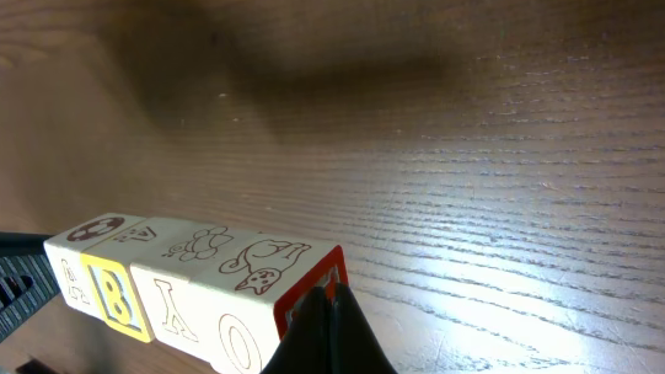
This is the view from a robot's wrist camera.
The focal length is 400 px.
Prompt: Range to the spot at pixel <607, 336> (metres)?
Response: It's 0.165 metres away.

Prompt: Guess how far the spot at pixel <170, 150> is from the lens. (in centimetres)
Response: The depth is 28.0 centimetres.

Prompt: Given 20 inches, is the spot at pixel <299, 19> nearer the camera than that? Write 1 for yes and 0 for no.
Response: 1

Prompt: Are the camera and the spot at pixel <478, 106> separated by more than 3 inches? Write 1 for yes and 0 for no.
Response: 1

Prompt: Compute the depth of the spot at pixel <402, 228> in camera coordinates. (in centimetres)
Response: Roughly 20.1 centimetres.

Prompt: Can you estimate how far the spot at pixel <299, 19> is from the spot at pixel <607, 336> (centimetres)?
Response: 19.8 centimetres or so.

